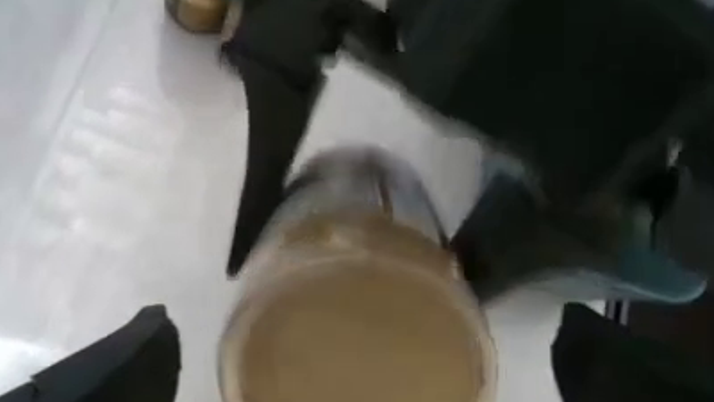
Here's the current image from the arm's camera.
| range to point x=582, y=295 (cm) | 45 |
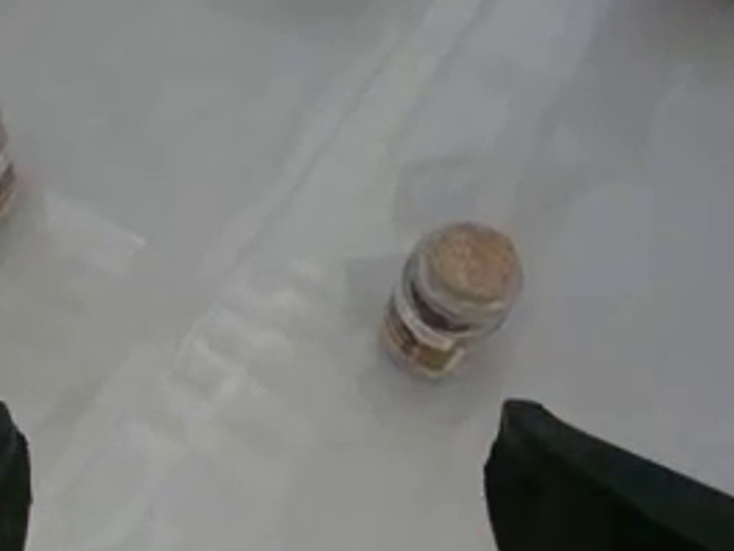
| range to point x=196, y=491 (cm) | 32 |
